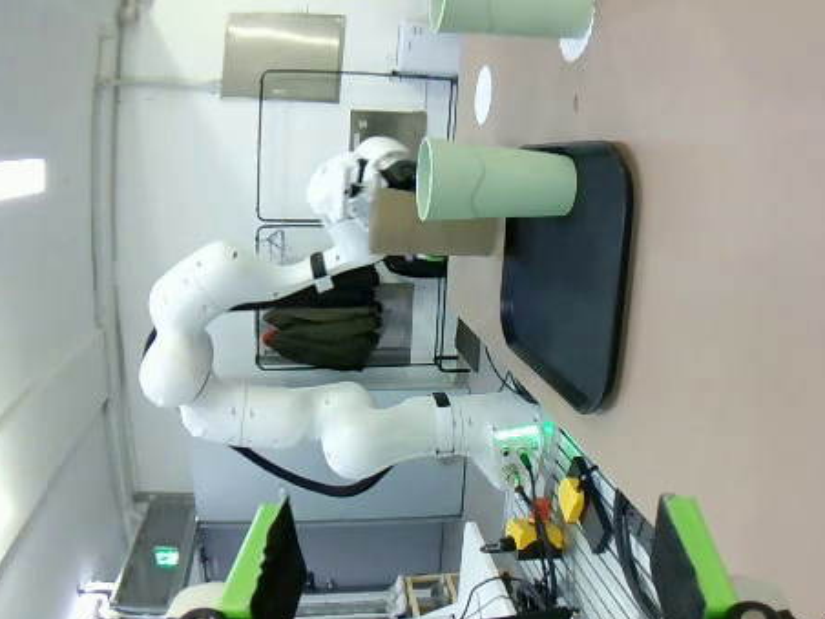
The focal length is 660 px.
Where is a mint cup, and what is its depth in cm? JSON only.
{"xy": [462, 181], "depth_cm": 63.2}
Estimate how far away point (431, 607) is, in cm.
365.1
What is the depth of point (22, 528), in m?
2.59
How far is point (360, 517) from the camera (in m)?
4.70
